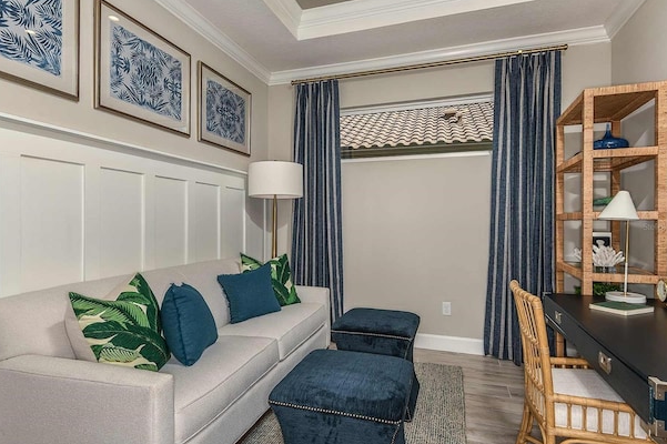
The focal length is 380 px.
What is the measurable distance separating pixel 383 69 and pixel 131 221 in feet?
8.35

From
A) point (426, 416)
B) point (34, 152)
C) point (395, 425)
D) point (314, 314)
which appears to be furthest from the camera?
point (314, 314)

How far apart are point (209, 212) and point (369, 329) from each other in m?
1.52

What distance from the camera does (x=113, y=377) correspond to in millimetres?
1278

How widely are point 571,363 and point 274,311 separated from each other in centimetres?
176

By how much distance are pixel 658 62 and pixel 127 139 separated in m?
3.22

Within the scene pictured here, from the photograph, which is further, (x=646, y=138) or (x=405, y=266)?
(x=405, y=266)

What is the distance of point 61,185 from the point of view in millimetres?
1846

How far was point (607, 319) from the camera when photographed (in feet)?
5.58

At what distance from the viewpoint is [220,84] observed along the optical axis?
318cm

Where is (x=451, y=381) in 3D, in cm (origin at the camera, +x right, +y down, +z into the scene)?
(83, 113, 272)

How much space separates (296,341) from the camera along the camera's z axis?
2414 millimetres

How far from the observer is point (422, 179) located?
11.7ft

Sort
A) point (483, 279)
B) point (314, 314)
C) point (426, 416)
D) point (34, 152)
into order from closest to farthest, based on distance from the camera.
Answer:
point (34, 152) → point (426, 416) → point (314, 314) → point (483, 279)

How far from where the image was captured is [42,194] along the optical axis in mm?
1756

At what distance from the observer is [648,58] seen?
2.46 m

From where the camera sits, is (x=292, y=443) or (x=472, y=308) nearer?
(x=292, y=443)

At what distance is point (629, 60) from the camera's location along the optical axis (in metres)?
2.74

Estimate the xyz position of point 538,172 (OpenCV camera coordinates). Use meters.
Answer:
(1.64, -0.39, 3.08)

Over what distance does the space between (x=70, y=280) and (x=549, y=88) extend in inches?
139

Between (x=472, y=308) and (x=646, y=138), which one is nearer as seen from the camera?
(x=646, y=138)

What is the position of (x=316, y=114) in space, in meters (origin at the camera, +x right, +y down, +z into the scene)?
(-0.16, -1.05, 3.74)

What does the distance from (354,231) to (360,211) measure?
0.67 feet
